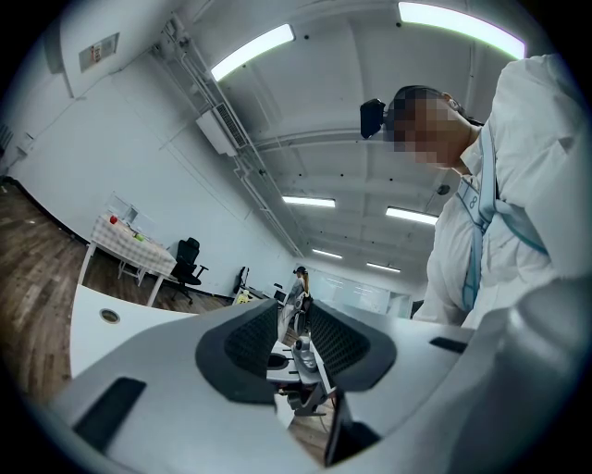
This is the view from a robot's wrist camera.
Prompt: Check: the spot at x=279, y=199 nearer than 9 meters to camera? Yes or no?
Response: Yes

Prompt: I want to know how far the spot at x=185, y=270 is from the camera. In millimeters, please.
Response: The depth is 2196 millimeters.

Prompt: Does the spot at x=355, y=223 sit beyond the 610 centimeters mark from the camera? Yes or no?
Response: No

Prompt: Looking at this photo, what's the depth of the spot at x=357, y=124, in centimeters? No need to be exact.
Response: 168 centimeters or so.

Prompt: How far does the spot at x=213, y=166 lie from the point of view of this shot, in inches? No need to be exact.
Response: Around 104 inches.

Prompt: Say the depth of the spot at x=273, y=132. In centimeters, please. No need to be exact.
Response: About 233 centimeters from the camera.

